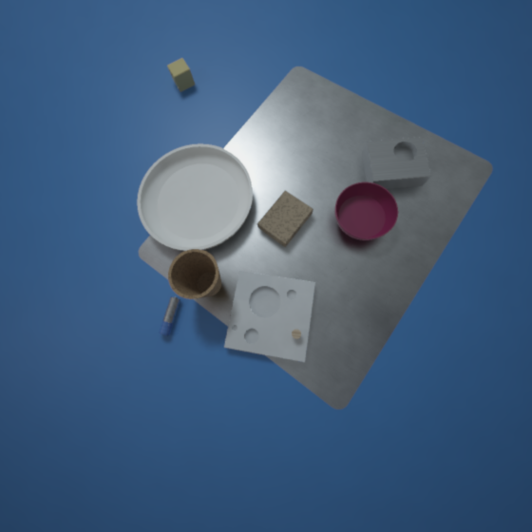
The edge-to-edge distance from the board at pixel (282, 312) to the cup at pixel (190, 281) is 2.1 centimeters.
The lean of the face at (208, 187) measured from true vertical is 90 deg.
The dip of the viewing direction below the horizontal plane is 76 deg.
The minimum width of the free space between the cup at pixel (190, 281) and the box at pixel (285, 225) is 8.5 centimeters.
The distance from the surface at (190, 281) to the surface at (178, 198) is 13.8 centimeters.
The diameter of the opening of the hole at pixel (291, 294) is 1.3 centimeters.
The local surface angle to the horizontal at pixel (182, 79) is 89 deg.
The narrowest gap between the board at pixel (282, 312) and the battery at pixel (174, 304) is 7.4 centimeters.
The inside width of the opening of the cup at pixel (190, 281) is 5.3 centimeters.
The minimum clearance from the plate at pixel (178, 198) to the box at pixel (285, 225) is 1.7 centimeters.
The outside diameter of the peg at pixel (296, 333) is 1.2 centimeters.
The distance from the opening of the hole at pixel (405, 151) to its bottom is 1.0 centimeters.
